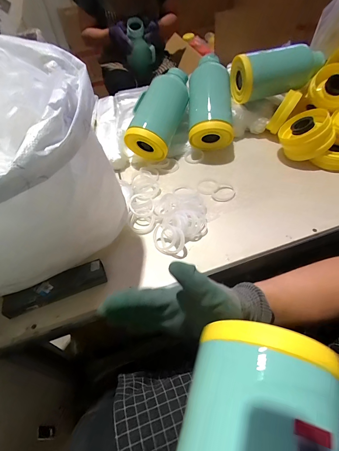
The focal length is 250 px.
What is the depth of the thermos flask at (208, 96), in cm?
77.3
